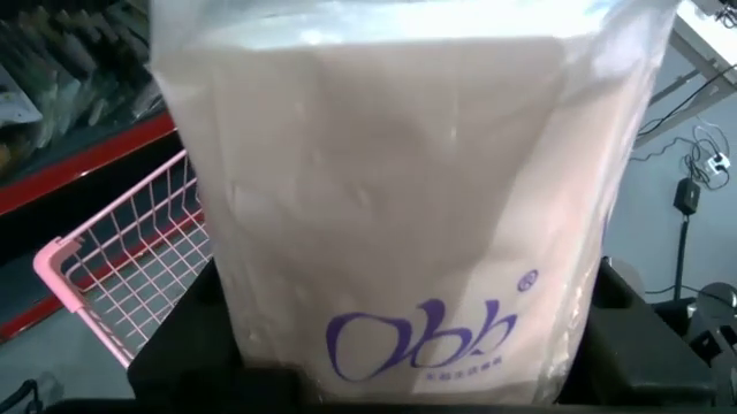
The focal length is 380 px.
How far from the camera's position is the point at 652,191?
170.2 cm

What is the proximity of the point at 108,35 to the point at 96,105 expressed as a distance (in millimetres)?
167

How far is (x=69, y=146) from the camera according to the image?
0.650 meters

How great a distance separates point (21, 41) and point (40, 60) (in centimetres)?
4.4

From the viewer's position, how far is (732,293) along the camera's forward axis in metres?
1.036

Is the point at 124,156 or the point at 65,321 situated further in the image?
the point at 65,321

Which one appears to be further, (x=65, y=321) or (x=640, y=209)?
(x=640, y=209)

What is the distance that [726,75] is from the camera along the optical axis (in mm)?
1054

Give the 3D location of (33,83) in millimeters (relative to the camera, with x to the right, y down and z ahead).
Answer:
(-534, -203, 620)

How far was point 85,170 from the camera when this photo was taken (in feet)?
2.222

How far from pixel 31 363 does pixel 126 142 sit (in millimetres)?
655

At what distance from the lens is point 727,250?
5.741 ft

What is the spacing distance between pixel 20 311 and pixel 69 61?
0.600 meters

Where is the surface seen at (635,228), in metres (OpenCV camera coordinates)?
(1.159, 0.086, 1.608)

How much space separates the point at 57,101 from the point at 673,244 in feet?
7.044

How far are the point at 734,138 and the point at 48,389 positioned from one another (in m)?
2.961

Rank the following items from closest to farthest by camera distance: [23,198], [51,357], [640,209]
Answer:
[23,198]
[51,357]
[640,209]

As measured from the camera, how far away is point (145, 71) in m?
0.722

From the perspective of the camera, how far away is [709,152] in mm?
1883

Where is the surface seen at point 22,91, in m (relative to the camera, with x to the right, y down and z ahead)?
(-0.532, -0.183, 0.597)

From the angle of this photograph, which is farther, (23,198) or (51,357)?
(51,357)

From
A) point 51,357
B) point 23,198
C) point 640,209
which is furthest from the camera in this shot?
point 640,209

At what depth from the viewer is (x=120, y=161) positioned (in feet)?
2.382
